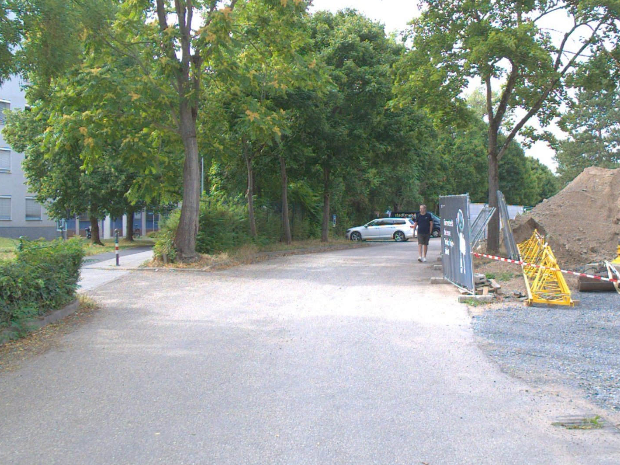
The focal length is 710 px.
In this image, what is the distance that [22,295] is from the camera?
369 inches

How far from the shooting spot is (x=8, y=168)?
49.2 meters

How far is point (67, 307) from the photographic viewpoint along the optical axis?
36.2ft

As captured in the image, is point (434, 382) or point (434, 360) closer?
point (434, 382)

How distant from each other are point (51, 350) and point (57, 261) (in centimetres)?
295

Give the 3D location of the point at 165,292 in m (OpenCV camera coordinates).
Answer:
(-2.95, 1.17, 14.68)

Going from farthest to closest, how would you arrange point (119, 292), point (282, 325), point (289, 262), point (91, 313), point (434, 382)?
1. point (289, 262)
2. point (119, 292)
3. point (91, 313)
4. point (282, 325)
5. point (434, 382)

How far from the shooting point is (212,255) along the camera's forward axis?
21.8 meters

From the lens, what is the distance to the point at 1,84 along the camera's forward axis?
1087 centimetres

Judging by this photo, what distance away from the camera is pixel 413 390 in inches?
256

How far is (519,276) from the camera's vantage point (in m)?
17.3

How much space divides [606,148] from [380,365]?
73.7 m

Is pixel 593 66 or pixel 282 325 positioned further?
pixel 593 66

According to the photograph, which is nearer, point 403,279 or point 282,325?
point 282,325

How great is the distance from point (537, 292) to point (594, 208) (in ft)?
66.1

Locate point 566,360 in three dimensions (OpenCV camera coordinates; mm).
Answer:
(2930, 1400, 7923)

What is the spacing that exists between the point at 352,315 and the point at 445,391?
499 cm

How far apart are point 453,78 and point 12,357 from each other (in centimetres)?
1564

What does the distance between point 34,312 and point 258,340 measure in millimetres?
2843

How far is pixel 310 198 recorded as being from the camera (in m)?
41.3

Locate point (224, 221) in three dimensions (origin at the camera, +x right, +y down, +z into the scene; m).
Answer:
(-2.94, -0.35, 24.51)

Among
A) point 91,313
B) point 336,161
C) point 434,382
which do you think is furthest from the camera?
point 336,161

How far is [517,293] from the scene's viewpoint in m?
13.9
